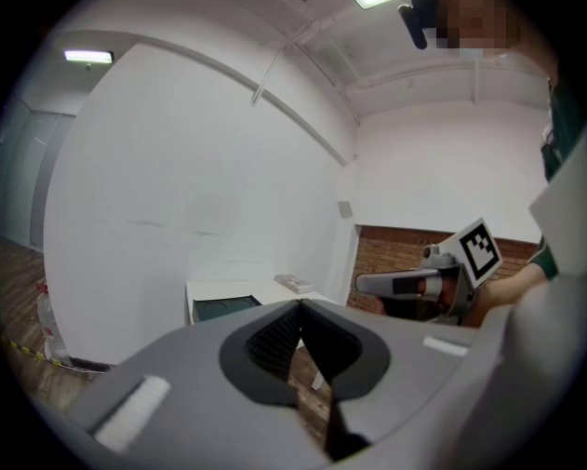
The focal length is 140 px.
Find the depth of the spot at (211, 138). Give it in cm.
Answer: around 63.3 centimetres
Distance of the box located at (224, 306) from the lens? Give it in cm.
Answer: around 43.7 centimetres
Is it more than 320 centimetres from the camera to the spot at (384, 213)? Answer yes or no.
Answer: no
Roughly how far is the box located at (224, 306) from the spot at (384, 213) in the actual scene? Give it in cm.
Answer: around 155.2 centimetres
